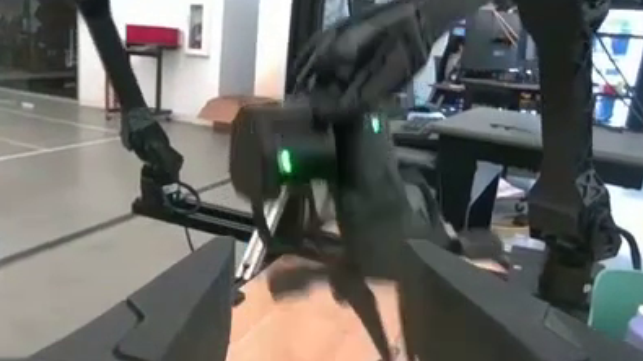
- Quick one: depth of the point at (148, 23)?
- 218.1 in, roughly.
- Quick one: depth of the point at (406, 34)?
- 15.4 in, roughly.
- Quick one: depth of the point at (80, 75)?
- 227.0 in, roughly.
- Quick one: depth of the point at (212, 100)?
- 221.0 in, roughly.
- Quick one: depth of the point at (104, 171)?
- 152.3 in, roughly.
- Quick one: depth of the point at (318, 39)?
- 17.0 in, roughly.
